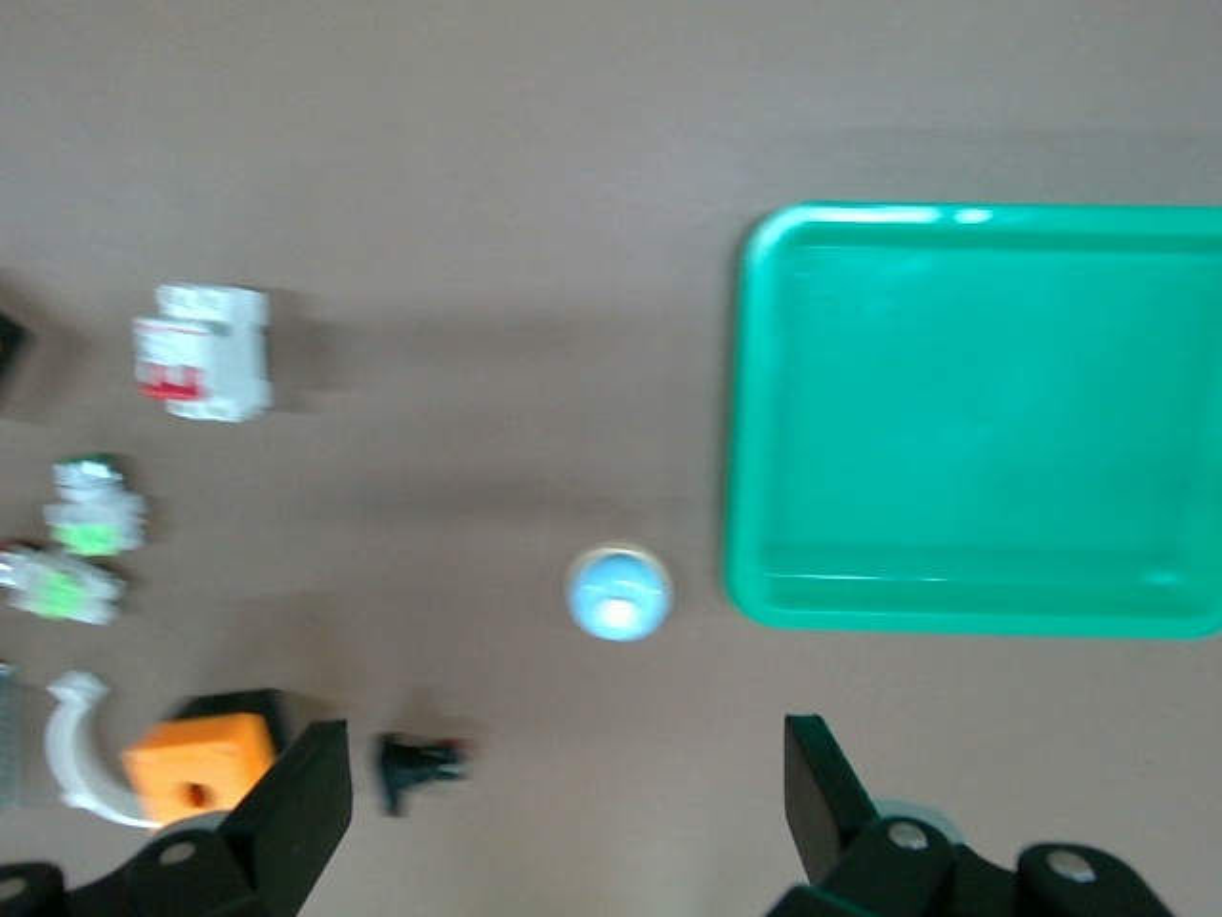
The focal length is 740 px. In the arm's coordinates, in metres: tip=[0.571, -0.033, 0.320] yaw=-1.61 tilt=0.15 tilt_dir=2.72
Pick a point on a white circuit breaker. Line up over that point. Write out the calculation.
White circuit breaker: pixel (201, 354)
Going straight down, the gripper lands at: (621, 426)
Offset right in the picture ≈ -0.234 m
Offset up in the picture ≈ 0.057 m
Picture right, in the arm's axes = (cos(yaw), sin(yaw)) = (cos(-1.61), sin(-1.61)) = (-0.039, -0.999)
Picture up, in the arm's axes = (-sin(yaw), cos(yaw)) = (0.999, -0.039)
Move = offset right * picture right + offset up * picture up = -0.234 * (-0.039, -0.999) + 0.057 * (0.999, -0.039) = (0.066, 0.232) m
Target = tip + move = (0.571, -0.033) + (0.066, 0.232) = (0.637, 0.199) m
Length of the move = sqrt(0.066^2 + 0.232^2) = 0.241 m
Lined up before the move (within 0.02 m)? 0.241 >= 0.02, so no
